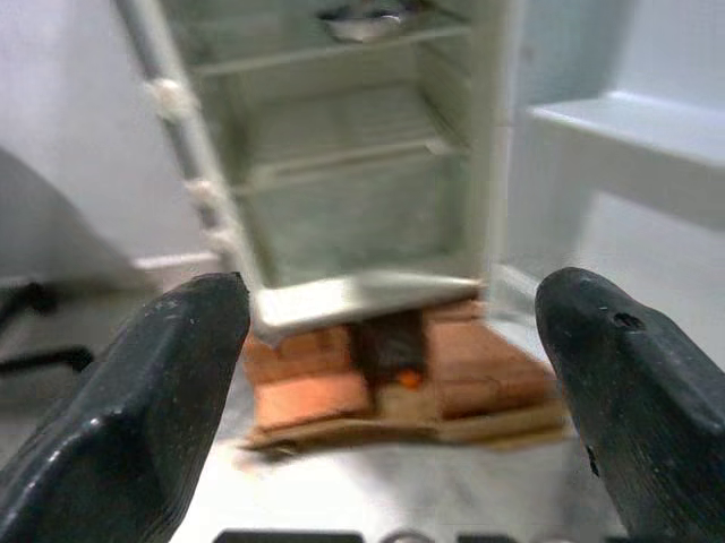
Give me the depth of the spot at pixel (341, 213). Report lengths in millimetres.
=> 799 mm
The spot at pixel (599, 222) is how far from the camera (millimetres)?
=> 524 mm
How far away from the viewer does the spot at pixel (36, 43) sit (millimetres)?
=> 858 mm
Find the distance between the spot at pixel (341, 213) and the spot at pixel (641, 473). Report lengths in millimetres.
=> 746 mm
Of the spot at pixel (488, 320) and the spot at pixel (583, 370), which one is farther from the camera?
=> the spot at pixel (488, 320)
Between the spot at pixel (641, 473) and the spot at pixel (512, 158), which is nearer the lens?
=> the spot at pixel (641, 473)
